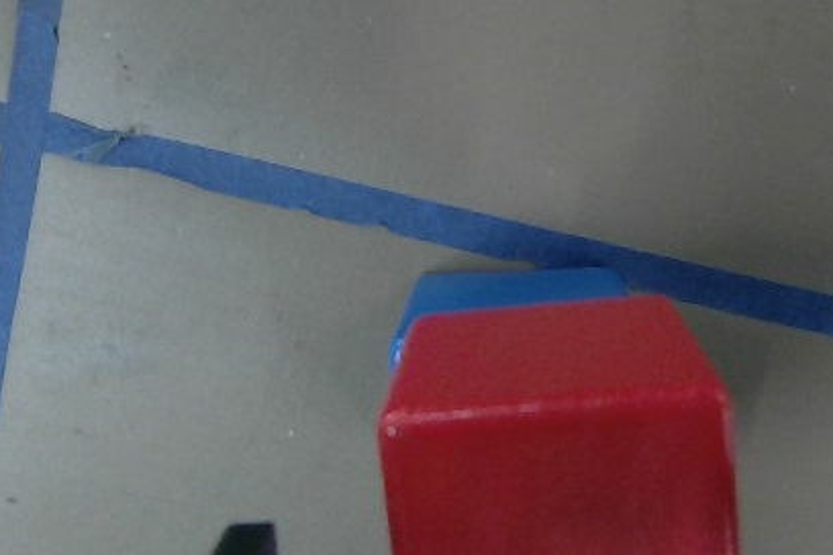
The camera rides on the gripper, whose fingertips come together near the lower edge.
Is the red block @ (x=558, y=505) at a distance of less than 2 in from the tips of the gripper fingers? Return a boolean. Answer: true
